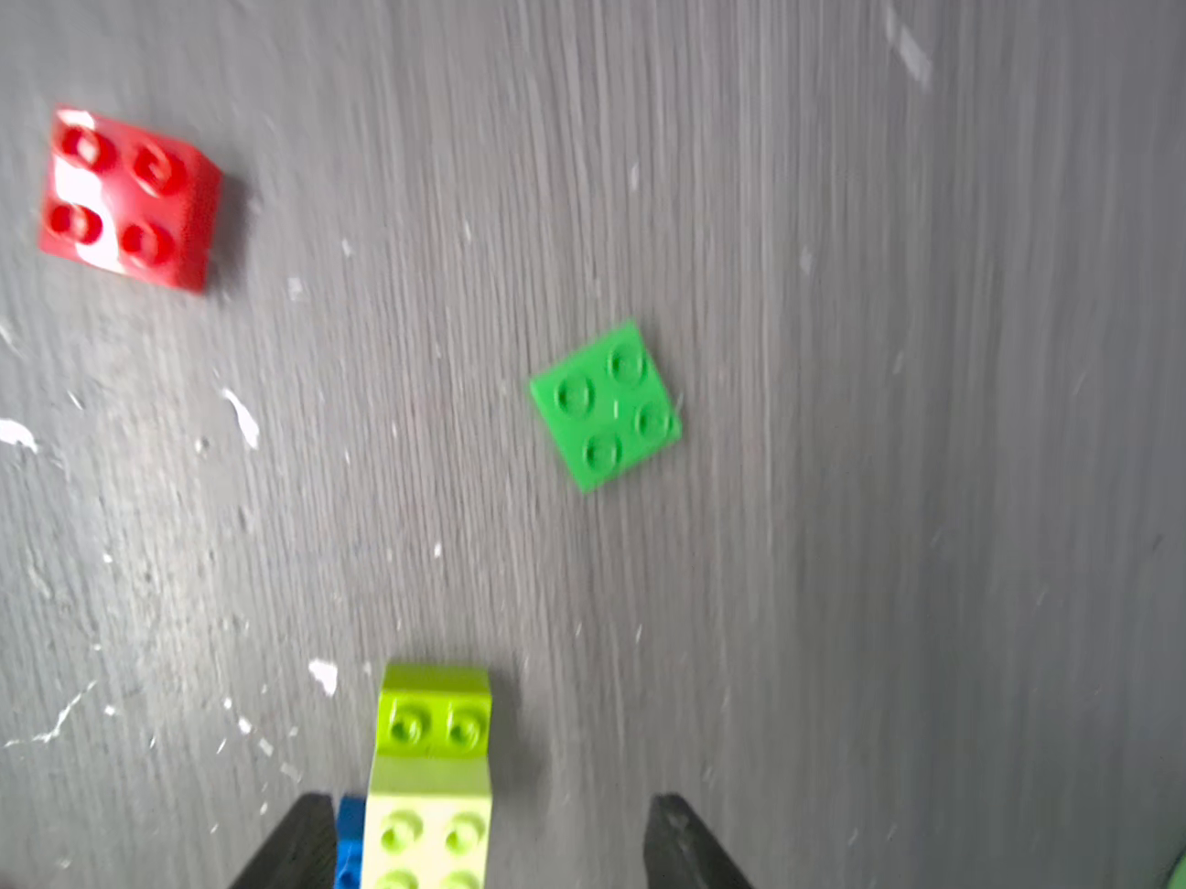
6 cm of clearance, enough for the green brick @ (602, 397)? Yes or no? Yes.
